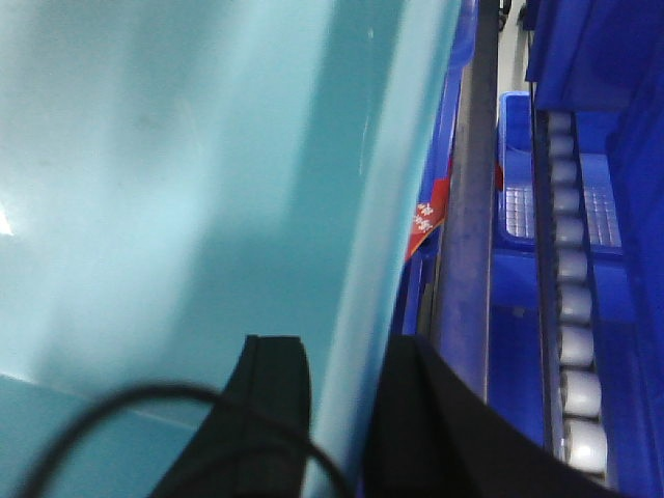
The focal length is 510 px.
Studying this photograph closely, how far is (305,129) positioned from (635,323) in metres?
0.313

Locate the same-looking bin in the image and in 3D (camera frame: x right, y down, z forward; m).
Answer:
(157,157), at (-0.072, -0.031, 0.212)

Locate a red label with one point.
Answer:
(427,220)

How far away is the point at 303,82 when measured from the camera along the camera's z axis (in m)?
0.211

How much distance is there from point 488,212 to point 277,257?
0.797 ft

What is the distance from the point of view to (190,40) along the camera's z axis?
21.7 centimetres

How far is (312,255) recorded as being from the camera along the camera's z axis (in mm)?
213

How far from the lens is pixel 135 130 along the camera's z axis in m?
0.213

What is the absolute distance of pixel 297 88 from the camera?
211mm

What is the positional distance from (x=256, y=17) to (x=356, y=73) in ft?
0.162

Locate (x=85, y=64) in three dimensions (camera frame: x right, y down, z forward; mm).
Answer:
(-101, -69, 214)

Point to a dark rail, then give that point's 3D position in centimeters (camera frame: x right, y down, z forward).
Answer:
(472, 187), at (11.5, -3.6, 42.0)

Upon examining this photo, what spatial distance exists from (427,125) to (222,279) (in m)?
0.119

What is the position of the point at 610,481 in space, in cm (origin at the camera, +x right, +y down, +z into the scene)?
(18.0, 16.1, 33.2)

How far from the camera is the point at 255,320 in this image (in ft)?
0.686

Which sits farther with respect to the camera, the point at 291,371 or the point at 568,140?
the point at 568,140

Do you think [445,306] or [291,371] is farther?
[445,306]

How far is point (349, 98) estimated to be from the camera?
21.0 cm

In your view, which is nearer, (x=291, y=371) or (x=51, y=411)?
(x=291, y=371)

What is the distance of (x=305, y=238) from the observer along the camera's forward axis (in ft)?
0.696
